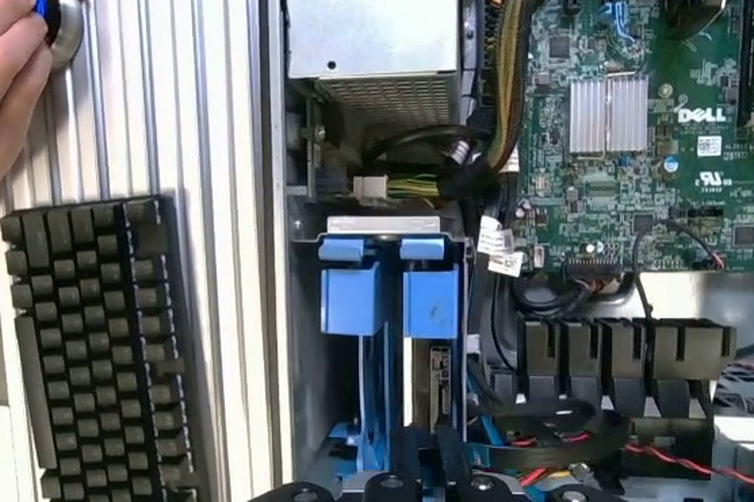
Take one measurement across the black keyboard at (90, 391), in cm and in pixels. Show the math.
True size ≈ 12.3 cm
Edges: (27, 401), (191, 377)
Size in the image = √((191 − 27)² + (401 − 377)²) = 166 px
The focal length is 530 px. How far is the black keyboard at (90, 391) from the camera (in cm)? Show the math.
Depth = focal length × true size ÷ size in the image = 530 × 12.3 ÷ 166 = 39.3 cm
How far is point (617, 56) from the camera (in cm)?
31.6
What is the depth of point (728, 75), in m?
0.309
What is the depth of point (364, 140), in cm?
28.2
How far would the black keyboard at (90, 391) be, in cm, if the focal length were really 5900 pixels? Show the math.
Depth = focal length × true size ÷ size in the image = 5900 × 12.3 ÷ 166 = 437.2 cm
